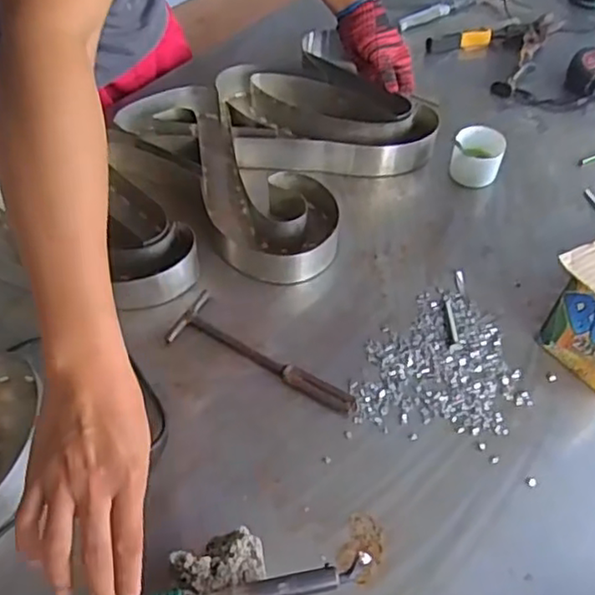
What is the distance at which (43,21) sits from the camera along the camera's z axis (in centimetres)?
49.7

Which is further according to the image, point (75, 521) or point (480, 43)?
point (480, 43)

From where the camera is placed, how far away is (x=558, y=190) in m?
0.923

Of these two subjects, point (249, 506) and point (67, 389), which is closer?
point (67, 389)

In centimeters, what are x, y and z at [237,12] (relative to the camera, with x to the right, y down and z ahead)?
(-18.5, -87.7, 205.5)

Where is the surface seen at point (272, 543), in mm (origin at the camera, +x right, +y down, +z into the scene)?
(-23, 231, 612)

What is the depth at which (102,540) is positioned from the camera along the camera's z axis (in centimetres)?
43.8

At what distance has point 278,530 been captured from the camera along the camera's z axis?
2.037 feet

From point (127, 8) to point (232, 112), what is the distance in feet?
0.804

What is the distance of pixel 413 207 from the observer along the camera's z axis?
35.48 inches

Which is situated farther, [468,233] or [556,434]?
[468,233]

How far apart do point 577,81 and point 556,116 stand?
0.291 ft

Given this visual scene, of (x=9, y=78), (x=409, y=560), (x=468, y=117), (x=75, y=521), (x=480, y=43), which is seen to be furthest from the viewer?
(x=480, y=43)

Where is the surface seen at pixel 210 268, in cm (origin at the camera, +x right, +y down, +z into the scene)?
(-10.8, -3.5, 81.1)

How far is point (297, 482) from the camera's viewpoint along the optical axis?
2.132 feet

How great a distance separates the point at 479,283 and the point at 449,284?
3.7cm

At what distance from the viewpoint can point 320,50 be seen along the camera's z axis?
1.059m

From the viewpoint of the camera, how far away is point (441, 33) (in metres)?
1.161

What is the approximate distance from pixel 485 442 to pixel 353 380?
151 millimetres

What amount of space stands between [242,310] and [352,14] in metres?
0.499

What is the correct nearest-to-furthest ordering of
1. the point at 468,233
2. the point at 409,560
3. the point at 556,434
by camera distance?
the point at 409,560
the point at 556,434
the point at 468,233

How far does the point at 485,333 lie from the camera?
0.763 metres

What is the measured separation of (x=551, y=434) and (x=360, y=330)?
0.231 meters
